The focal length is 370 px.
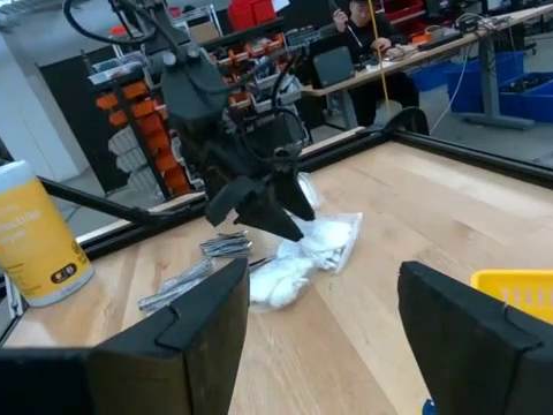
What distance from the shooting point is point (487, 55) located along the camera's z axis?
2688mm

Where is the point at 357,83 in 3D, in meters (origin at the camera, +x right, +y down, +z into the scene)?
(0.497, -0.756, 2.260)

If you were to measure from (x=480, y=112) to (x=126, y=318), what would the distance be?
11.090 feet

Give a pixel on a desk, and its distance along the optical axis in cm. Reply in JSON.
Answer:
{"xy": [439, 51], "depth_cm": 234.4}

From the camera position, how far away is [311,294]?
0.402m

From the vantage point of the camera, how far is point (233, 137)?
42.2cm

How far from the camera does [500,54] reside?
2943 millimetres

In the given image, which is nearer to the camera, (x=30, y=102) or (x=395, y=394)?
(x=395, y=394)

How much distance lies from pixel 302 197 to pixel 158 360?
1.406ft

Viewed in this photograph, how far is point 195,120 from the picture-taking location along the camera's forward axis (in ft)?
1.189

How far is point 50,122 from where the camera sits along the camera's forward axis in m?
4.832

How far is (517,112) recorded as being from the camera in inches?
110.64

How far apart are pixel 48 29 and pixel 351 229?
5420mm

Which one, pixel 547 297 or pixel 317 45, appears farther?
pixel 317 45

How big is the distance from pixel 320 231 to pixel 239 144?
163mm

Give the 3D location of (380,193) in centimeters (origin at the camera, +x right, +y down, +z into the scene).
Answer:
(16.1, -2.2, 57.0)

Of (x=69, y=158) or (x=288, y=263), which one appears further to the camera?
(x=69, y=158)

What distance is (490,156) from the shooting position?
0.521 m
